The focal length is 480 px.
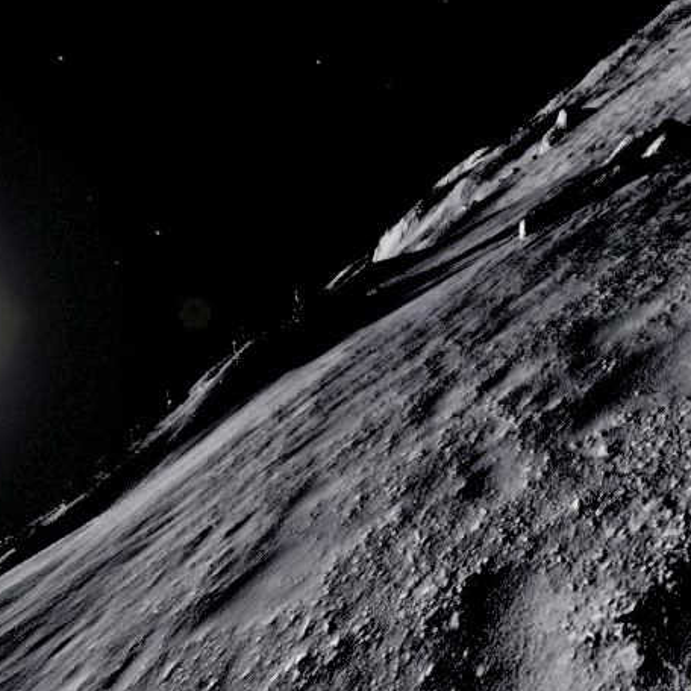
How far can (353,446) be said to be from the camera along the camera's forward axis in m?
7.39

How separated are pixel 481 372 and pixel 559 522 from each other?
380cm

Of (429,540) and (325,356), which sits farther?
(325,356)

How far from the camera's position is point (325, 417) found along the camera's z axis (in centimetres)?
1046

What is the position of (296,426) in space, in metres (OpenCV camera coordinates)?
(-1.21, 1.87, 11.46)

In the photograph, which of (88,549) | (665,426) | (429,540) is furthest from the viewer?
(88,549)

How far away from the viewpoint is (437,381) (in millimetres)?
7922

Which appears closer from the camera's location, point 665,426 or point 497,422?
point 665,426

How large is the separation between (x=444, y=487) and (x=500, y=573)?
1.41m

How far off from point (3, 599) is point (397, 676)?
641 inches

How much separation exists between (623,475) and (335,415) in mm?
6888

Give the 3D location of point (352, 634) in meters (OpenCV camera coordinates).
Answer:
(0.02, 1.96, 3.51)

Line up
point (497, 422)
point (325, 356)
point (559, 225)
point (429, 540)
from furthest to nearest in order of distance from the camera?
1. point (325, 356)
2. point (559, 225)
3. point (497, 422)
4. point (429, 540)

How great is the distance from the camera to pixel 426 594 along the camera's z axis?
3.44 meters

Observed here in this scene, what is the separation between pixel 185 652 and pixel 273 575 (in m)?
1.02

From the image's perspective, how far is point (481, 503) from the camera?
4.06m

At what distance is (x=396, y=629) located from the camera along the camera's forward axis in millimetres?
3305

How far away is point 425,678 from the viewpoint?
283 cm

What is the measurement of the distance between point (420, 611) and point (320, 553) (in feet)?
5.64

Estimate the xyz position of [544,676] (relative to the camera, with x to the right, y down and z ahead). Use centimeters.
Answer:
(89, 150, 247)

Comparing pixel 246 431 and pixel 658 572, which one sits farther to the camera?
pixel 246 431

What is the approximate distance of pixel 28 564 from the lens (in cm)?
1984

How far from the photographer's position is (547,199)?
101ft
